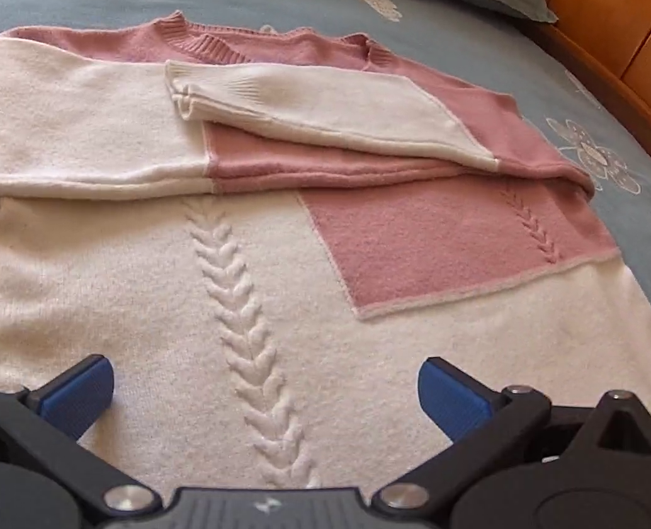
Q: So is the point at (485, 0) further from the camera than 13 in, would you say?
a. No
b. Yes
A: b
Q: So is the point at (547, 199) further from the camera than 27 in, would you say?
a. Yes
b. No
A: b
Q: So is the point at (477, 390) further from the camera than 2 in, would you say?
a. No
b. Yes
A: b
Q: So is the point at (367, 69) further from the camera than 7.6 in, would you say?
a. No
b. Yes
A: b
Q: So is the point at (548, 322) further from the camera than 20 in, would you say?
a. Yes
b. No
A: b
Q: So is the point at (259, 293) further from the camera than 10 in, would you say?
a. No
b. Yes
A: a
